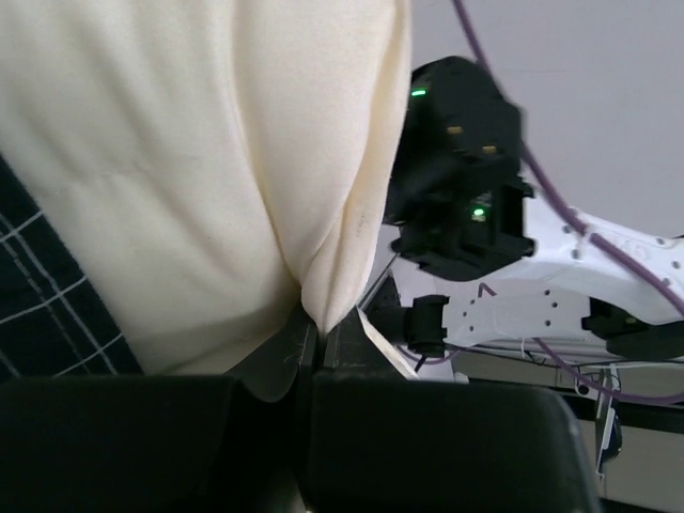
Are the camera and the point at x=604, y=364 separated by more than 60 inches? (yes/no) no
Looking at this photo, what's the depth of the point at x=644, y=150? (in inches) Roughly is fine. 26 inches
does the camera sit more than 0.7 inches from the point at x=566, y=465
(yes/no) yes
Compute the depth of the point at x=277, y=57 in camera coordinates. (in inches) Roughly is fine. 5 inches
